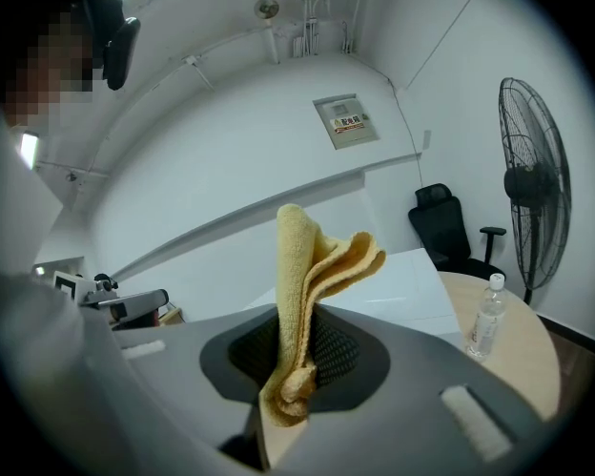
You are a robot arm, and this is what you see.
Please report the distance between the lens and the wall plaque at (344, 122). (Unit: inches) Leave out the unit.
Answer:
41.4
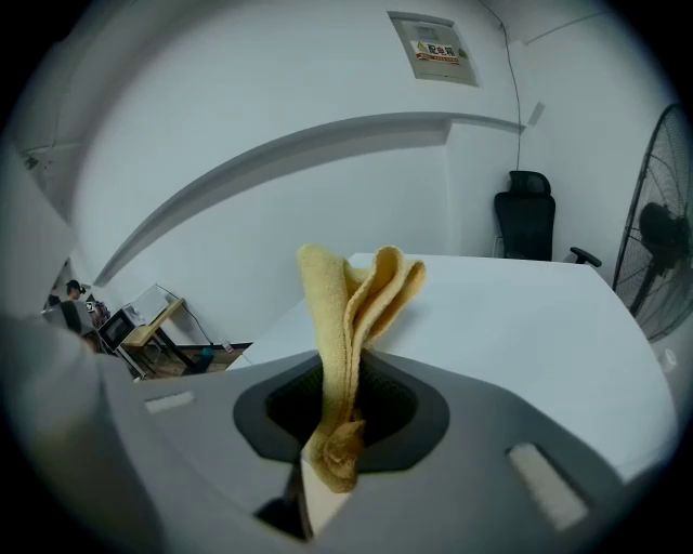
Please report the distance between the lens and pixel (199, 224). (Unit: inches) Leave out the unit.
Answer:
37.2
